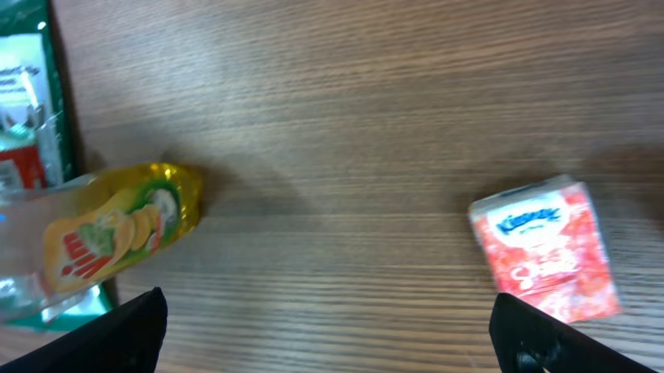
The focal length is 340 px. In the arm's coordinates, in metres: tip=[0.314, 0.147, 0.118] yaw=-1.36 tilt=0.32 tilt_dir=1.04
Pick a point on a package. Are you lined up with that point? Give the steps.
Package: pixel (535, 227)
Spot straight below the gripper: (377, 198)
Error right in the image ~ 0.085 m
Error up in the image ~ -0.003 m
Image right, in the arm's axes = (cos(yaw), sin(yaw)) = (cos(-1.36), sin(-1.36)) = (0.209, -0.978)
Image up, in the arm's axes = (-sin(yaw), cos(yaw)) = (0.978, 0.209)
Move = error right * image right + error up * image up = 0.085 * (0.209, -0.978) + (-0.003) * (0.978, 0.209) = (0.015, -0.084) m
New position = tip + move = (0.314, 0.147) + (0.015, -0.084) = (0.329, 0.063) m
Length of the move = sqrt(0.015**2 + (-0.084)**2) = 0.085 m
Lined up (within 0.02 m)? 0.085 >= 0.02, so no
